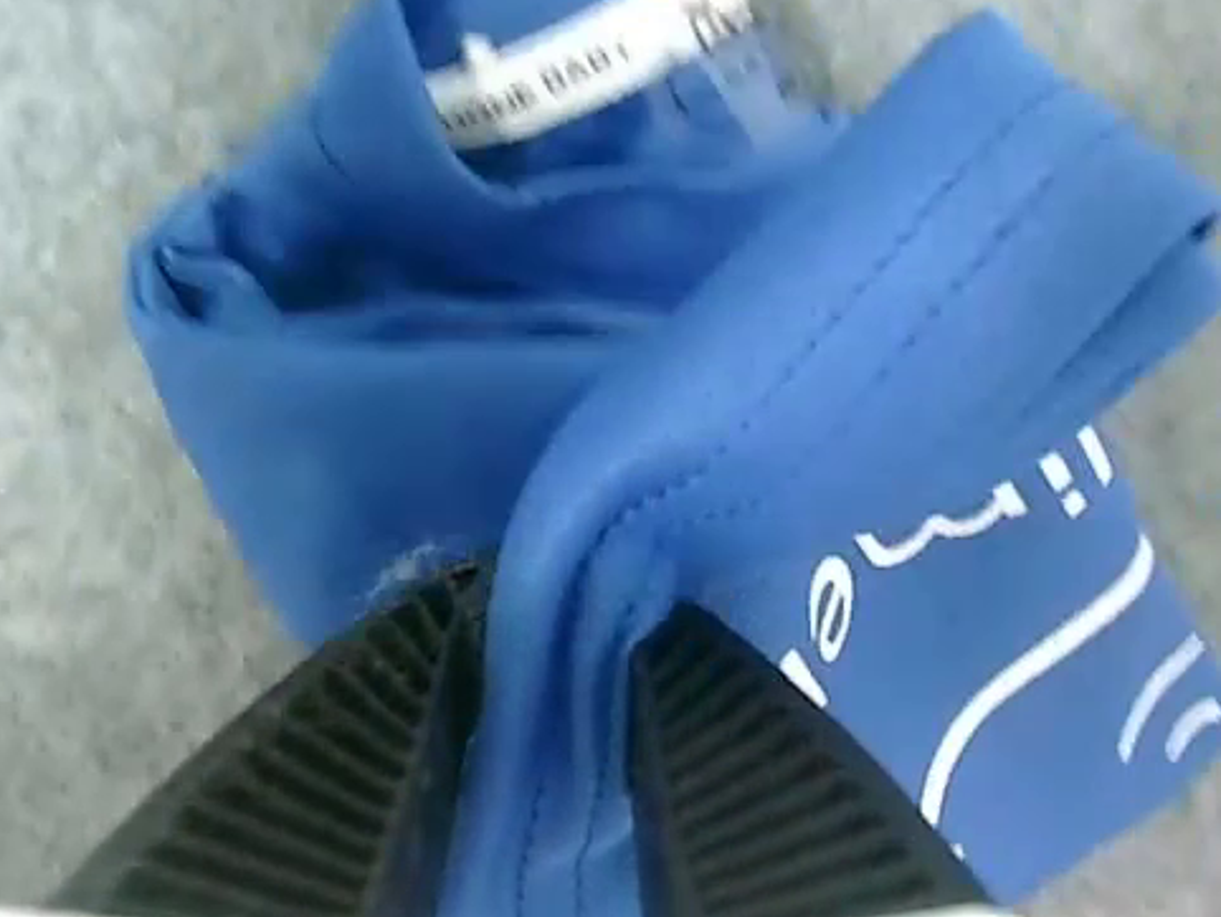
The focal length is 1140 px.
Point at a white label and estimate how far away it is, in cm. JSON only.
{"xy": [604, 54], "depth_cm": 14.5}
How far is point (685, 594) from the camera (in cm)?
12.6
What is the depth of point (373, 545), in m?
0.144
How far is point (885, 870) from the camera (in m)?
0.084
